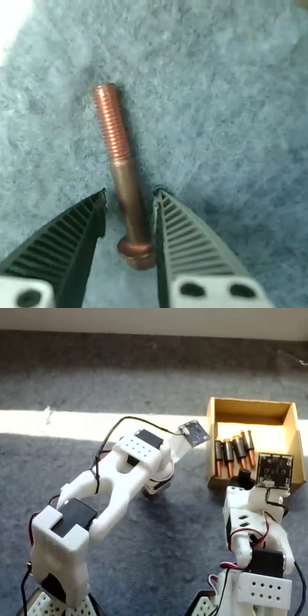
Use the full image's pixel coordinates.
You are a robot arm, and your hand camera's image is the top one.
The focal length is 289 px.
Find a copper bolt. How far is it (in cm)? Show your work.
Position in the image: (121, 167)
Endpoints: (108, 83), (139, 269)
Size in pixels = sqrt((139 - 108)^2 + (269 - 83)^2) = 189 px
Real size ≈ 7.5 cm
Distance = focal length * real size / size in pixels = 289 * 7.5 / 189 = 11.5 cm
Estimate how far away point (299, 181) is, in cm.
11.4
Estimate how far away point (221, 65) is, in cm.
10.2
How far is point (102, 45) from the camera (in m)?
0.104
